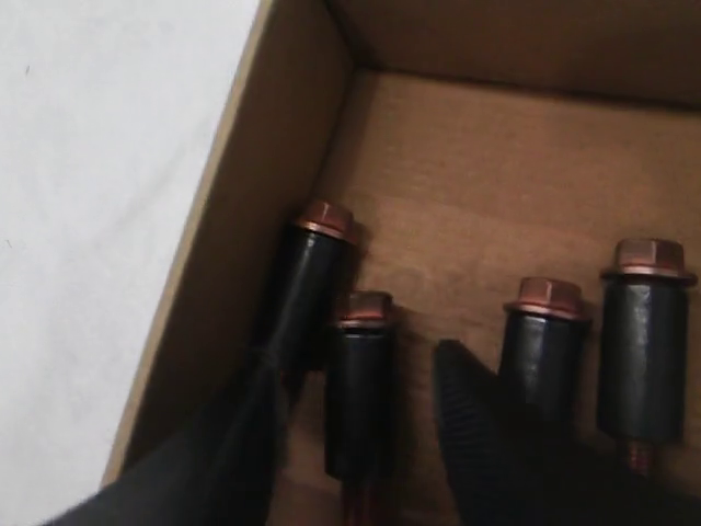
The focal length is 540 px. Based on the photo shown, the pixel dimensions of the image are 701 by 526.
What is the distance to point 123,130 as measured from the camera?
0.201 m

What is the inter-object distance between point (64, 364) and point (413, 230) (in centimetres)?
12.5

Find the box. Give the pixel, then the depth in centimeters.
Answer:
(219,275), 12.1 centimeters

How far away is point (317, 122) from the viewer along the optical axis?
152 millimetres

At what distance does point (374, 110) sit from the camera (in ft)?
0.542

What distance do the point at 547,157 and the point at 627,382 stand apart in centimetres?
6.3

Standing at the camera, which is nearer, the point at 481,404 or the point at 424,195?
the point at 481,404

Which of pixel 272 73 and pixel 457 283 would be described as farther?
pixel 457 283

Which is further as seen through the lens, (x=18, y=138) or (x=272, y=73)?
(x=18, y=138)

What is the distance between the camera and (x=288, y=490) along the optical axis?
145 millimetres

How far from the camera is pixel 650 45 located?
0.125 metres

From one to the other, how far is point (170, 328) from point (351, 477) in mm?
56

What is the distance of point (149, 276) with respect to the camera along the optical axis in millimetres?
182

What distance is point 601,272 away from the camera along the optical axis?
0.444 feet

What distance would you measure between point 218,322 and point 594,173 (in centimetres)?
10.6

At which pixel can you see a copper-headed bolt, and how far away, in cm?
(642, 328), 12.5 cm

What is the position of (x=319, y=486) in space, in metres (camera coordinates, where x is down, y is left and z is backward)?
(0.065, 0.010, -0.144)

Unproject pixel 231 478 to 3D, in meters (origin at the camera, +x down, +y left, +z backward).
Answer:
(0.035, 0.018, -0.079)

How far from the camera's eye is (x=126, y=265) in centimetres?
18.5
